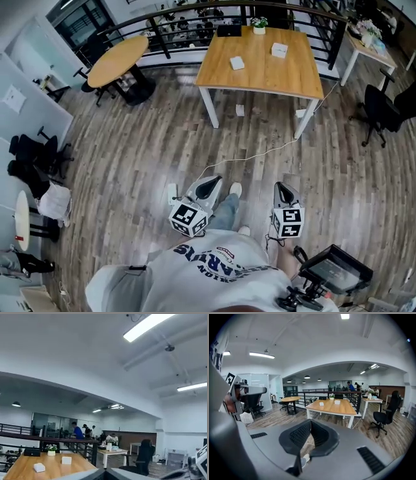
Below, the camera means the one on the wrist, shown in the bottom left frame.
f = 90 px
Quick one: depth of the table near (49, 469)?
About 2.5 feet
Estimate how far from the lens point (168, 472) is.
About 7.3 feet
Please report the distance between the lens and point (149, 357).
About 8.5 feet
What's the z-distance of point (123, 435) from the camera?
About 19.2 feet
Camera-to-point (179, 464) range?
About 8.4 feet
Looking at this photo, what's the depth of point (97, 335)?
About 8.1 feet
